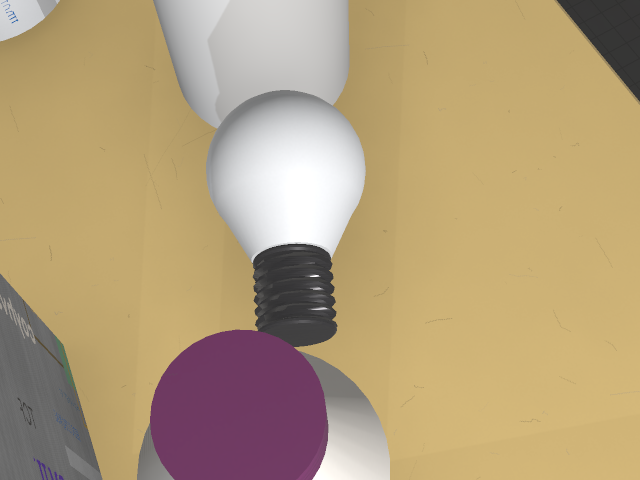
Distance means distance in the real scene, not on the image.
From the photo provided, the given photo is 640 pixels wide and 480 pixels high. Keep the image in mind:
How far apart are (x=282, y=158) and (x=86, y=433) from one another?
0.11m

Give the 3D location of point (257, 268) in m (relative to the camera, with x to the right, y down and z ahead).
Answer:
(-0.020, 0.009, 0.326)

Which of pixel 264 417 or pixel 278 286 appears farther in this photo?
pixel 278 286

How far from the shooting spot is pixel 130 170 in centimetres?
37.7

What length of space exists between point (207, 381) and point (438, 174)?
0.21 m

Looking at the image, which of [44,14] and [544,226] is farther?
[44,14]

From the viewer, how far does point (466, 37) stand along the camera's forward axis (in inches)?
15.51

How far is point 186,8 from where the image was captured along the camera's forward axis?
1.030 feet

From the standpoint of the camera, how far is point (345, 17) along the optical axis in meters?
0.35

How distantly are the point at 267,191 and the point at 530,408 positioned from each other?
0.364ft

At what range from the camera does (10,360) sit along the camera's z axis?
26.3cm

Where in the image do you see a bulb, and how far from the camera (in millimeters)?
[288, 204], 320 millimeters

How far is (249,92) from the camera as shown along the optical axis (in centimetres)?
35.1

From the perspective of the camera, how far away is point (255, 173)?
0.32m

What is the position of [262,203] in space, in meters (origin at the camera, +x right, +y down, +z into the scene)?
(-0.018, -0.011, 0.321)

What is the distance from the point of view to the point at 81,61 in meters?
0.40

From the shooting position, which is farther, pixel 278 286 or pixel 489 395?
pixel 489 395

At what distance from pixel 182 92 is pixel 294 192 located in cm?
8.8
